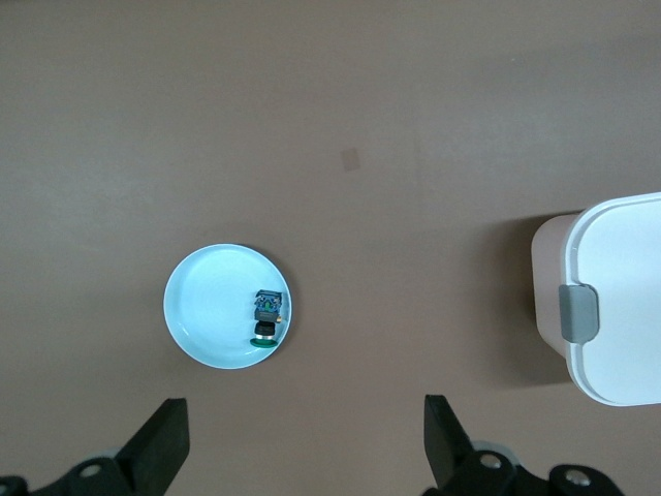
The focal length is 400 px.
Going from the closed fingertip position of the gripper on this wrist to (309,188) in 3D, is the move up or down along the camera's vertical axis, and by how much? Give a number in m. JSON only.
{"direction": "up", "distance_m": 0.154}

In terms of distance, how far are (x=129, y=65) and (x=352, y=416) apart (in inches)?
23.90

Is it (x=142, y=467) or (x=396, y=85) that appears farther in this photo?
(x=396, y=85)

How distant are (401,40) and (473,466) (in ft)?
1.874

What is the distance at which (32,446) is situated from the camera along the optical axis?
2.044 feet

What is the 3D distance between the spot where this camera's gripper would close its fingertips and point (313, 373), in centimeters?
45.6

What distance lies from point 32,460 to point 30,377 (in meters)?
0.135

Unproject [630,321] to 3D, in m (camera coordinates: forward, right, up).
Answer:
(0.433, 0.324, -0.076)

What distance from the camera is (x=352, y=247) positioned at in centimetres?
58.3

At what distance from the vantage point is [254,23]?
55.1cm

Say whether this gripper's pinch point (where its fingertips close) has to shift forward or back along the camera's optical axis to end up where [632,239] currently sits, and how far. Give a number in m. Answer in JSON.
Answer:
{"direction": "forward", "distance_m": 0.260}

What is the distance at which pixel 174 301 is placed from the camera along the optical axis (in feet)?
1.919

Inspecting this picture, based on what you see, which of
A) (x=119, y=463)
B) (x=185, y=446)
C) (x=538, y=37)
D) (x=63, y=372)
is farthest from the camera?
(x=63, y=372)

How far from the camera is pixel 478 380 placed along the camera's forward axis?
0.601 metres

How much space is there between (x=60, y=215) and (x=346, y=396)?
0.503 m

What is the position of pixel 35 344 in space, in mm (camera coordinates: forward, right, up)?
(606, -456, -141)

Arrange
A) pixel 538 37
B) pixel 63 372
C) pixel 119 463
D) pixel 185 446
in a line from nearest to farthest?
1. pixel 119 463
2. pixel 185 446
3. pixel 538 37
4. pixel 63 372

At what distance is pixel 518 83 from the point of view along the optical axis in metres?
0.555

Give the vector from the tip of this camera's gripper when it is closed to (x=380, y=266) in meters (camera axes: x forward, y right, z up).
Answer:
(0.421, 0.078, 0.042)

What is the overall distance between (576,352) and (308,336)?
0.346 meters

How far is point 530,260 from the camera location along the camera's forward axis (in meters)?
0.581

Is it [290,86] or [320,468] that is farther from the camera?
[320,468]

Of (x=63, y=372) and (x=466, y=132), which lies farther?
(x=63, y=372)

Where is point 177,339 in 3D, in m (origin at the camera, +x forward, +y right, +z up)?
(0.582, -0.229, -0.127)

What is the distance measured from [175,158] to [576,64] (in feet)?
1.904

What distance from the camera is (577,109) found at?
0.558 m

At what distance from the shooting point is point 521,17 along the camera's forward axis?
54.6 centimetres
